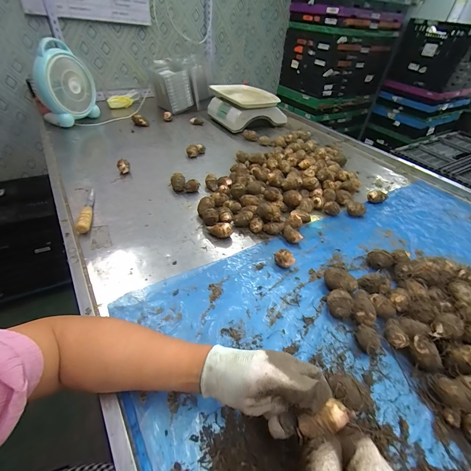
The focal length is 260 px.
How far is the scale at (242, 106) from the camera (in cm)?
113.3
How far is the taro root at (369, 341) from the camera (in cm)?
41.2
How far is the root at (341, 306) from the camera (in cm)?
45.6
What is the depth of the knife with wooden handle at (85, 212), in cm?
60.9
